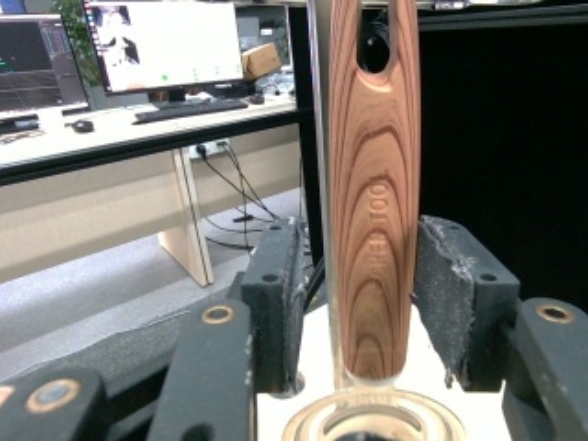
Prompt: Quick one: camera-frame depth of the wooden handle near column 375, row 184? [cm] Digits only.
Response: 10.5

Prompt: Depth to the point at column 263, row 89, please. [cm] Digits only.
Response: 198.5

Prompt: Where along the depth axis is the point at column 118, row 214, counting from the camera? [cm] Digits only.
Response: 154.3

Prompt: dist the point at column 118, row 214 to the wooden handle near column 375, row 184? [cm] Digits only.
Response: 158.6

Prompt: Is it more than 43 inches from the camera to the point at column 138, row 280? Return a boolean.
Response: True

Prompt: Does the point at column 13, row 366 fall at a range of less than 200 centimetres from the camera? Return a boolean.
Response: True

